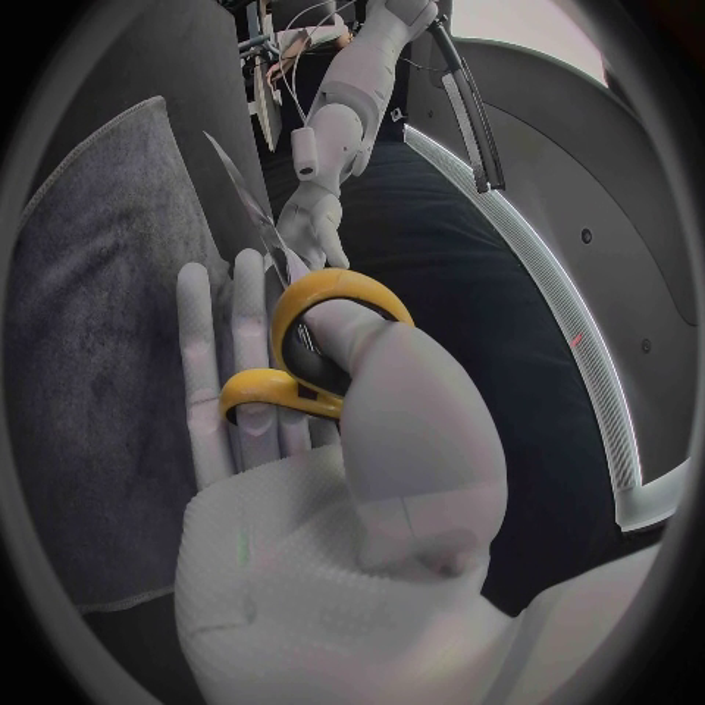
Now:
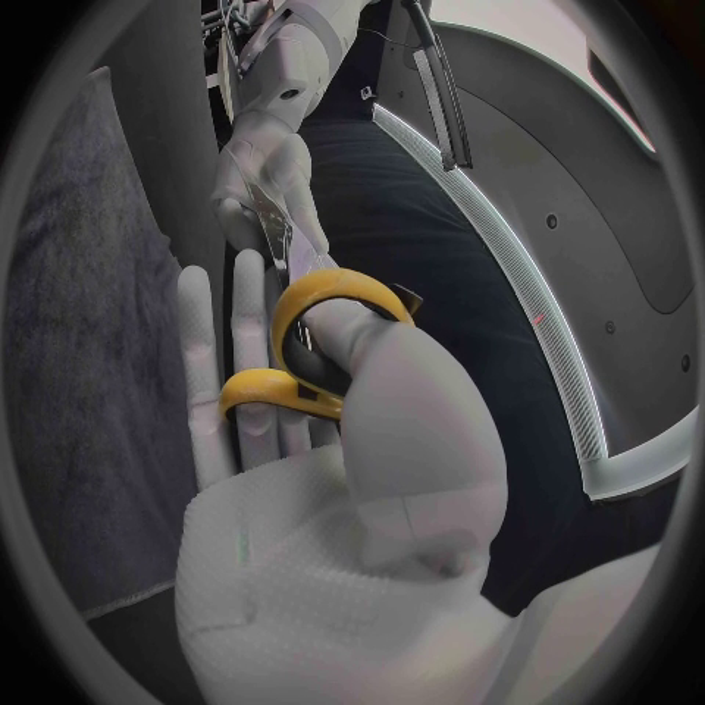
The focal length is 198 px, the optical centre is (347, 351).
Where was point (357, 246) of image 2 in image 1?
[394, 268]
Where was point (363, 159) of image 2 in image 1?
[397, 181]
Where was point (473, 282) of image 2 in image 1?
[509, 303]
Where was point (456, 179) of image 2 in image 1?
[488, 197]
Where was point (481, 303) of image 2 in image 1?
[516, 324]
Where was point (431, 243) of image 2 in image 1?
[466, 263]
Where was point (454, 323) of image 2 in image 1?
[490, 346]
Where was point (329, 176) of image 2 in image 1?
[365, 199]
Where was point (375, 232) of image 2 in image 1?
[411, 254]
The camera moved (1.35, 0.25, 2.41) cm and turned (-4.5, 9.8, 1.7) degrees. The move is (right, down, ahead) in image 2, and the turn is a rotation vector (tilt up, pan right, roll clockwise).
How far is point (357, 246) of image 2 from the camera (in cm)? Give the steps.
In image 1: (394, 268)
Lens distortion: too large to triangulate
Estimated depth ≈ 102.8 cm
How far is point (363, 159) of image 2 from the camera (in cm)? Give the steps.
In image 1: (397, 181)
Lens distortion: too large to triangulate
Estimated depth ≈ 147.1 cm
